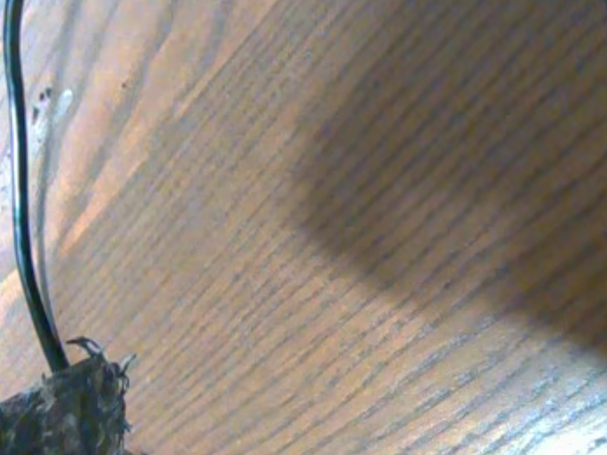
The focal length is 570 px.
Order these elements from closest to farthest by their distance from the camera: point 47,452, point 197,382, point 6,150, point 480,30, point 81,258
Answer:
point 47,452
point 480,30
point 197,382
point 81,258
point 6,150

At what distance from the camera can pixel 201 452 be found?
0.570 ft

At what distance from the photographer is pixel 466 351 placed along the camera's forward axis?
0.12 metres

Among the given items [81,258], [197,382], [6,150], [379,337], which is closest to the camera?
[379,337]

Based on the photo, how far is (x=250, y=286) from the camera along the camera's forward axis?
0.16 metres

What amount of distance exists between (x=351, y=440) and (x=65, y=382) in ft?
0.24

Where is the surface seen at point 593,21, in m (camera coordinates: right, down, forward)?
(0.053, -0.038, 0.095)

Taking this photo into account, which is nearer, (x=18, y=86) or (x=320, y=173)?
(x=320, y=173)

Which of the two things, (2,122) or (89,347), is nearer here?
(89,347)

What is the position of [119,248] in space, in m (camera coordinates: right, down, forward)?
(-0.058, 0.006, 0.192)

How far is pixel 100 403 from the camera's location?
3.76 inches

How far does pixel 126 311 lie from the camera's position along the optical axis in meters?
0.19

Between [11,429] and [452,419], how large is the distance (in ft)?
0.27

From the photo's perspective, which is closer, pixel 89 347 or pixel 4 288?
pixel 89 347

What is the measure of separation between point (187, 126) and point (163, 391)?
3.20 inches

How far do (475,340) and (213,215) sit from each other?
82mm

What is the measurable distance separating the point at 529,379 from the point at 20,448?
0.281 feet

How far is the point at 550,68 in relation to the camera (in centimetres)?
10.1

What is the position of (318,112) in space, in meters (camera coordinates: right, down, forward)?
(0.004, -0.028, 0.137)

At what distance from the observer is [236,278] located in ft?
0.52

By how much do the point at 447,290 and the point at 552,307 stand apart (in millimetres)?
22

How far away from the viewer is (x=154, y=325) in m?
0.18

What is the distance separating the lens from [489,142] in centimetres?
11.0
